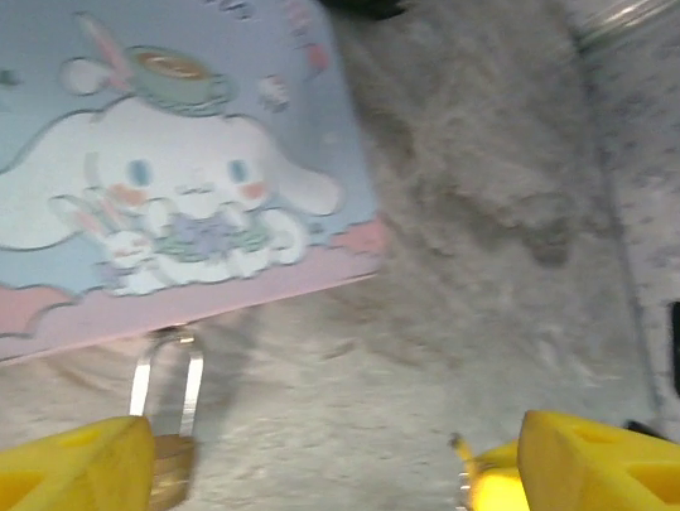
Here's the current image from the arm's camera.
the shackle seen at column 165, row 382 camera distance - 21 centimetres
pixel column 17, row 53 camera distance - 13 centimetres
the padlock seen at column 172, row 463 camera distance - 19 centimetres
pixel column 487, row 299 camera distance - 39 centimetres
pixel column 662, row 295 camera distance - 63 centimetres
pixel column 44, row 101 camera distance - 13 centimetres
